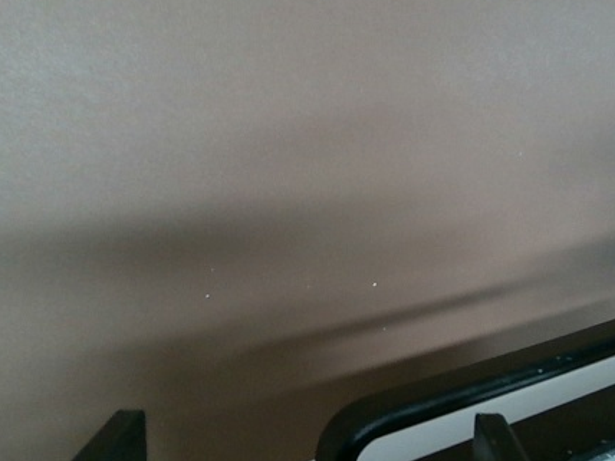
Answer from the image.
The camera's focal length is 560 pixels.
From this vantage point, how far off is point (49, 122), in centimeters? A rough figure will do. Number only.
26
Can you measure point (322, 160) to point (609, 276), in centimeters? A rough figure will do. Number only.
25
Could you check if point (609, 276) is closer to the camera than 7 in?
no
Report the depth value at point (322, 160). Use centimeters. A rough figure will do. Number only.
31
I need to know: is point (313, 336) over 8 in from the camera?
yes
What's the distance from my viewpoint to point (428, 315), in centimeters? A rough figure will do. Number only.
35
